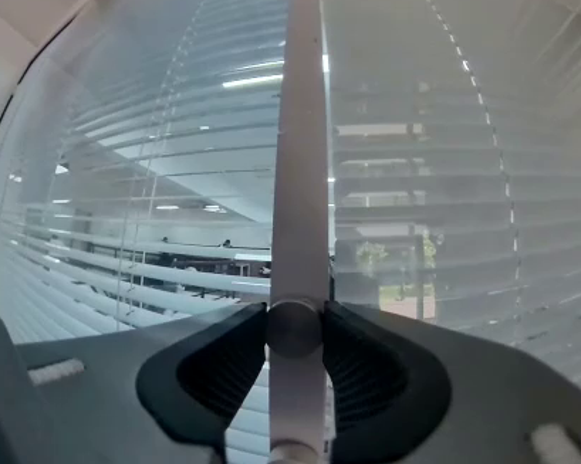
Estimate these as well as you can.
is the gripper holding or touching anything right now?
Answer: The fingers are closed around a round knob on the upright strip, or at least right up against it.
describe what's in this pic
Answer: A gripper's two dark fingers are at a round knob on a pale vertical strip, with white slatted blinds behind and a room with ceiling lights partly visible through them.
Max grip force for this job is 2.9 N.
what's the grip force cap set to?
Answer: The grip force cap is 2.9 N.
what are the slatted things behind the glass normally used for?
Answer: Blocking light and giving privacy
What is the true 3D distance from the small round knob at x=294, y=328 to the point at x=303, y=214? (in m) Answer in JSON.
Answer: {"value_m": 0.058}
